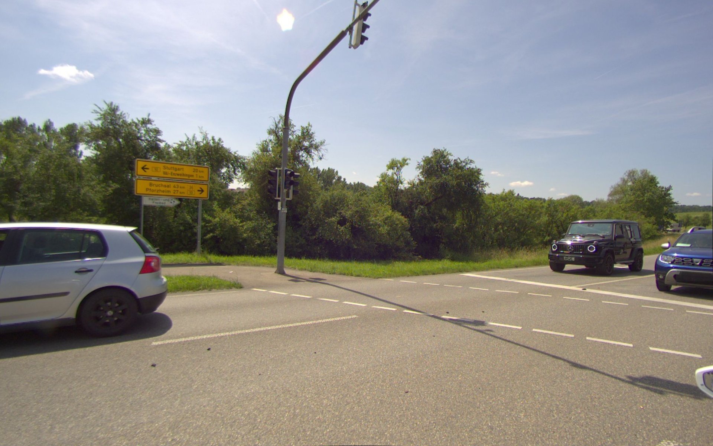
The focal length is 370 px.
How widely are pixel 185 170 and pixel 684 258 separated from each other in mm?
15631

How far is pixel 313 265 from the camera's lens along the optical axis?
12856 mm

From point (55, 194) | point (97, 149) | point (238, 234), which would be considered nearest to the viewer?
point (55, 194)

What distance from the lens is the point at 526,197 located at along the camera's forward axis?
104ft

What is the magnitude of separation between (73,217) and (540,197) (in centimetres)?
3796

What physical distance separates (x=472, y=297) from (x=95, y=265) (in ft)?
21.8

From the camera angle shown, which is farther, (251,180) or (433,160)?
(433,160)

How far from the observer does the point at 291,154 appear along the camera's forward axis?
20237mm

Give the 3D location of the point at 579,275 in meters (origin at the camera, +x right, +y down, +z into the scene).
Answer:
(7.09, 1.55, 11.77)

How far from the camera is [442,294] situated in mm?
8237

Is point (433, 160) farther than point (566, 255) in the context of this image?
Yes

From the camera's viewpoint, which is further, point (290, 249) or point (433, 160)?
point (433, 160)

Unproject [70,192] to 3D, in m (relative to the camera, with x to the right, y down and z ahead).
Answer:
(-10.67, -1.19, 13.51)

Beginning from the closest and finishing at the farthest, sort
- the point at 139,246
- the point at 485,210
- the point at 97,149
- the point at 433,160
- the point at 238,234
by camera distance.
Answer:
the point at 139,246 < the point at 238,234 < the point at 97,149 < the point at 433,160 < the point at 485,210

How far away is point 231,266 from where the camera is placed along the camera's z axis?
12.5 metres

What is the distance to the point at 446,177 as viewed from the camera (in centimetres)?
2445

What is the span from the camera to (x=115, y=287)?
4.89 metres

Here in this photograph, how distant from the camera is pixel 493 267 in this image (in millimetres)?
14258

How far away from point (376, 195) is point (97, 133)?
17.0m

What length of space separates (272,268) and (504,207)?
2201 cm

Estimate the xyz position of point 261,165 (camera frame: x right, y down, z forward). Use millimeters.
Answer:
(-5486, -3265, 20588)

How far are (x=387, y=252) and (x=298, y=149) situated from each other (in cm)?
841

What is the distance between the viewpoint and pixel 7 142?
48.4 ft
